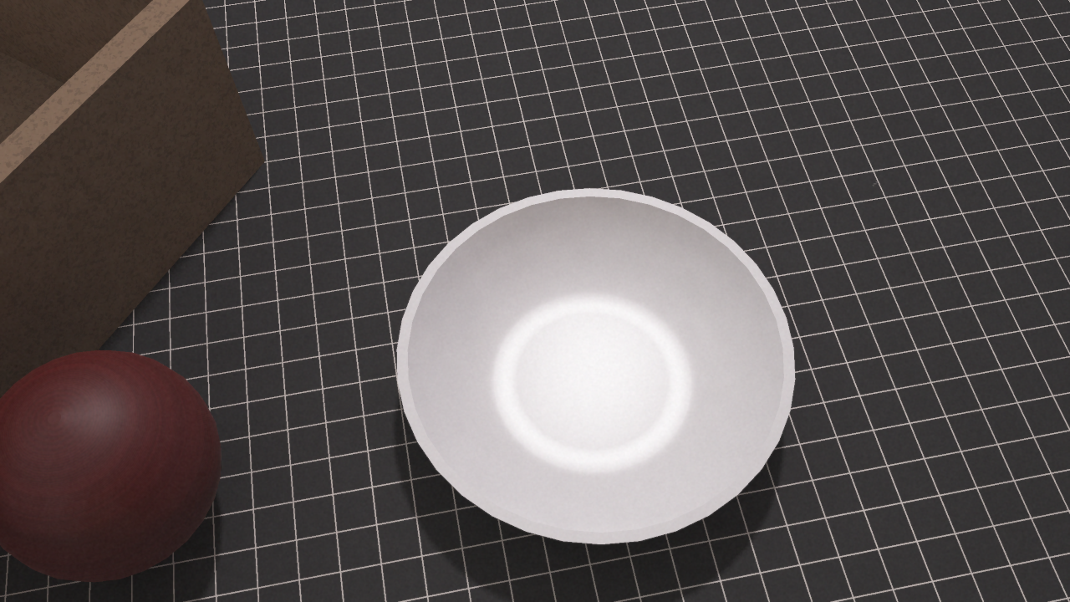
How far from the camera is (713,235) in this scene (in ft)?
0.974

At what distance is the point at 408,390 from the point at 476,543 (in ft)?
0.150

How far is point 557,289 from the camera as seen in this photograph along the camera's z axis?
1.014 ft

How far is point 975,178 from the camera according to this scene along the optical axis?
0.335 metres

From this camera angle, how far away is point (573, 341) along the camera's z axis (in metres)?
0.301

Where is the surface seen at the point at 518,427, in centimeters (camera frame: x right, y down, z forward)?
(-0.5, 3.6, 28.7)

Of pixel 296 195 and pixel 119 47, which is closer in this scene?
pixel 119 47

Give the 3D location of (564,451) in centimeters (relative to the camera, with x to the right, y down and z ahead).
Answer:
(0.8, 4.2, 28.3)

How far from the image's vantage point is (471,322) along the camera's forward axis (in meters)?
0.299

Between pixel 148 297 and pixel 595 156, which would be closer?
pixel 148 297

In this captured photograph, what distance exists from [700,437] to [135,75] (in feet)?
0.597

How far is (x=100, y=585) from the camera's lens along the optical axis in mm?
270

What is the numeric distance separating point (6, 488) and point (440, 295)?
4.76 inches

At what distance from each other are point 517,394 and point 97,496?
0.115 meters

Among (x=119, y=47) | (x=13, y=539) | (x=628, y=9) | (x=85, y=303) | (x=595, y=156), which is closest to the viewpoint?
(x=13, y=539)

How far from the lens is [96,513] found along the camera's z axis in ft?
0.755

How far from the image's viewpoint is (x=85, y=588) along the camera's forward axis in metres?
0.270
